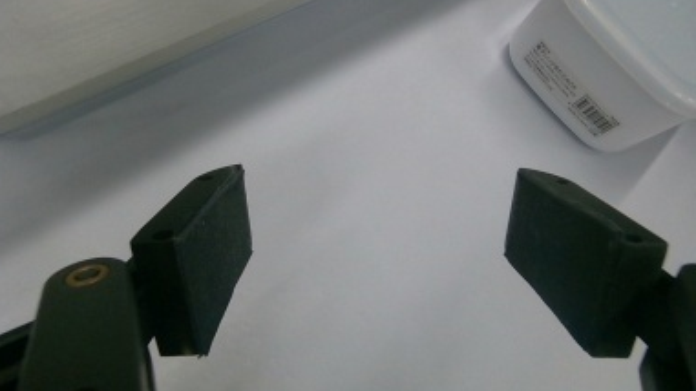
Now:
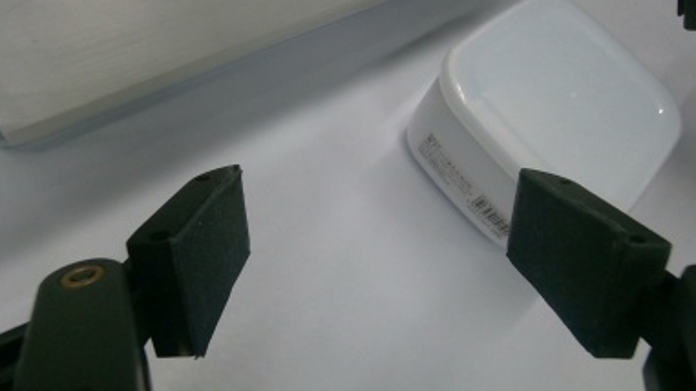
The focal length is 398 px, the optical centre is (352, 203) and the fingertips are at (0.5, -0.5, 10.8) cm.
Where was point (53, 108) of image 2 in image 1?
[40, 92]
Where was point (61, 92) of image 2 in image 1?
[46, 75]
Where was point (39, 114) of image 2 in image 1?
[24, 99]
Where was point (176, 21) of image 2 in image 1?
out of view
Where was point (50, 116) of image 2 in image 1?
[36, 100]
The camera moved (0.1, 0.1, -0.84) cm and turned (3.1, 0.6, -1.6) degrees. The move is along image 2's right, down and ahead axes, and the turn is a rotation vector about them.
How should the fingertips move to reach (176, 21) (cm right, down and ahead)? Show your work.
Match in image 1: out of view, so can't triangulate
Depth ≈ 21.0 cm
Right of the camera = (x − centre x) × depth / focal length = (176 − 352) × 21.0 / 398 = -9.3 cm
Down from the camera = (y − centre y) × depth / focal length = (21 − 203) × 21.0 / 398 = -9.6 cm
Offset = (right, down, depth) − fingertips = (-9.3, -9.6, 21.0) − (0.5, -0.5, 10.8) = (-9.8, -9.1, 10.2) cm
Would closing now pinch that exact spot? no
